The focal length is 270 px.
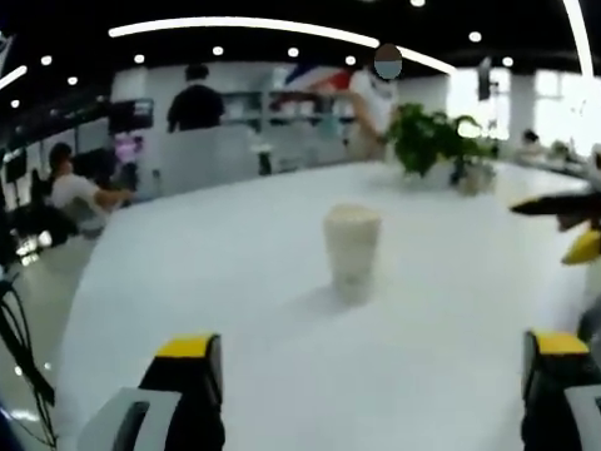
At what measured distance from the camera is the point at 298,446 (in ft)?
0.515

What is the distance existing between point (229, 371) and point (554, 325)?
0.383 meters

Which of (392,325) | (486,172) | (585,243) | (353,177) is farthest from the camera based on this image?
(353,177)

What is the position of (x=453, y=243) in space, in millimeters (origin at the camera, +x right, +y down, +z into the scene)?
(289, 36, 446)

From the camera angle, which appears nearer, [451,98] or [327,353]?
[327,353]

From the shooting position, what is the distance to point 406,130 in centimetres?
79.1

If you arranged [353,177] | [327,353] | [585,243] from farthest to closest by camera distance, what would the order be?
[353,177] > [327,353] > [585,243]

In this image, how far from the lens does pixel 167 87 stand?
407.9cm

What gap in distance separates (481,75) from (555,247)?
2.034m

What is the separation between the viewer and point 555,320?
0.667ft

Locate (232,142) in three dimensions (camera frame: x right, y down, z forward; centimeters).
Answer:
(-32.6, -37.2, 115.9)

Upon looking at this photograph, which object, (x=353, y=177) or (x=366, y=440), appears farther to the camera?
(x=353, y=177)

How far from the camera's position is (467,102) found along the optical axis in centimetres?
443.8

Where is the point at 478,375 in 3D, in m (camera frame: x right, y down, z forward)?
(0.160, 0.147, 0.182)

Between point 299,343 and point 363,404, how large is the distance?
100 mm

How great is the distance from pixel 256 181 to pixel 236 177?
10.9 centimetres

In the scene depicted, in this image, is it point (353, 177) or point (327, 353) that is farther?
point (353, 177)

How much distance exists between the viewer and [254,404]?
0.657 feet

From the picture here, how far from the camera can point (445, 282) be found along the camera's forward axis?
0.337 m

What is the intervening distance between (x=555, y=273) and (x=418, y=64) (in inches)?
265.80

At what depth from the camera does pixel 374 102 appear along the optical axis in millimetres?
1556

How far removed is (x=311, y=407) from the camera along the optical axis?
0.193 meters
